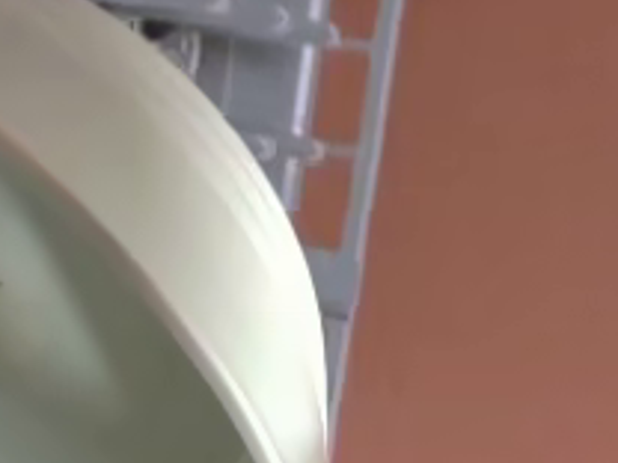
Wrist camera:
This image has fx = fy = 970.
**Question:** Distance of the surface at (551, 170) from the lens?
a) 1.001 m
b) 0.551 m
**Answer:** b

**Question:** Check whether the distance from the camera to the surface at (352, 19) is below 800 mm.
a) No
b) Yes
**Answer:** b

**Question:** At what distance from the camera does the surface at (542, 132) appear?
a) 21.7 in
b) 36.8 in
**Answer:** a

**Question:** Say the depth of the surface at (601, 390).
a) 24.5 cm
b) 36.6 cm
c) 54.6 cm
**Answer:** c

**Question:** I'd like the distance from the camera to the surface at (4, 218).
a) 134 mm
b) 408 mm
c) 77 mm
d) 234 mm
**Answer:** a

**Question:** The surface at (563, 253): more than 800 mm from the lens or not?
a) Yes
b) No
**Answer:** b

